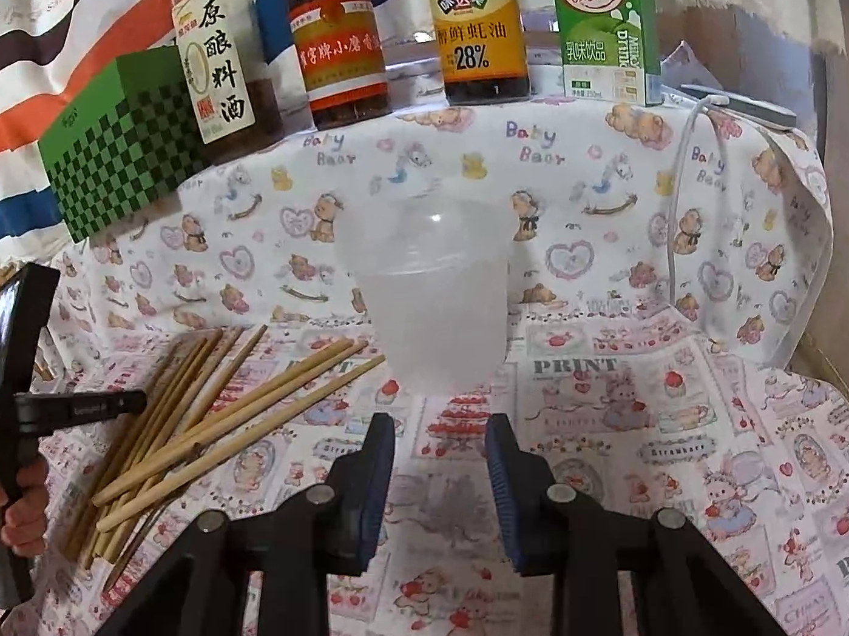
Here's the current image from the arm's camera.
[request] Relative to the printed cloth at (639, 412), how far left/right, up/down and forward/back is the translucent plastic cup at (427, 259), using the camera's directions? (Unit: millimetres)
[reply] 114 millimeters to the left, 75 millimeters up and 26 millimeters back.
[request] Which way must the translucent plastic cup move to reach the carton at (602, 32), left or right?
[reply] Right.
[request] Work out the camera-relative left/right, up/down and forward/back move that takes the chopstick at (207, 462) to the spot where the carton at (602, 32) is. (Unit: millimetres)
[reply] 246 millimeters to the right, 273 millimeters up and 18 millimeters back.
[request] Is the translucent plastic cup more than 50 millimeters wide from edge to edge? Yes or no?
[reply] Yes.
